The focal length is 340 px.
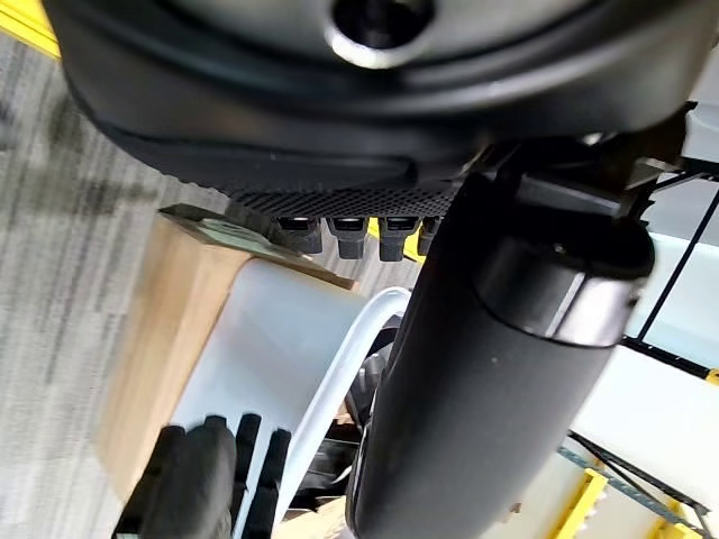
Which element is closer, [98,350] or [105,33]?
[105,33]

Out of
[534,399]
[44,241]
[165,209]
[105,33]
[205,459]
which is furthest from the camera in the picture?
[165,209]

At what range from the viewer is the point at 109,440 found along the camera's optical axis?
676 mm

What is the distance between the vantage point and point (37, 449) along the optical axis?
64.5 cm

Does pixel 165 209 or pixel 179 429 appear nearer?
pixel 179 429

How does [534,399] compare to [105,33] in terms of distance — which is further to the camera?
[534,399]

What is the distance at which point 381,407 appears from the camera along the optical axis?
9.9cm

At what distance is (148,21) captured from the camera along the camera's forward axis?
4.0cm

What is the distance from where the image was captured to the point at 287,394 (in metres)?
0.46

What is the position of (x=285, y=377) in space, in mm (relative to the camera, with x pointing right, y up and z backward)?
(-124, -128, -470)

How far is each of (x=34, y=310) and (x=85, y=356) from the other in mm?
130

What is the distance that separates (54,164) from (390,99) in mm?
688

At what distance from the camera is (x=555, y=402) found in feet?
0.23

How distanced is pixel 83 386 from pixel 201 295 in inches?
13.47

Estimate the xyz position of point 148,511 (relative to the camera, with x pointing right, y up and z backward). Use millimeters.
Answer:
(-79, -79, -119)

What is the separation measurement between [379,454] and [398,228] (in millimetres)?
87

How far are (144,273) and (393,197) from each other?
2.403 feet

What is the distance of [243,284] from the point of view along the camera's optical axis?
1.915 feet

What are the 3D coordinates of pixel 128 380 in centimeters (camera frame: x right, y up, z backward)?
(-47.4, -18.2, -65.5)

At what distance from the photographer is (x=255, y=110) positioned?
49 mm

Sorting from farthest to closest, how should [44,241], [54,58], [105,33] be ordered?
[44,241] → [54,58] → [105,33]

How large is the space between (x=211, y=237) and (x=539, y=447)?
62.6 cm

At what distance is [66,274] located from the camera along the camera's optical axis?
1.889 feet
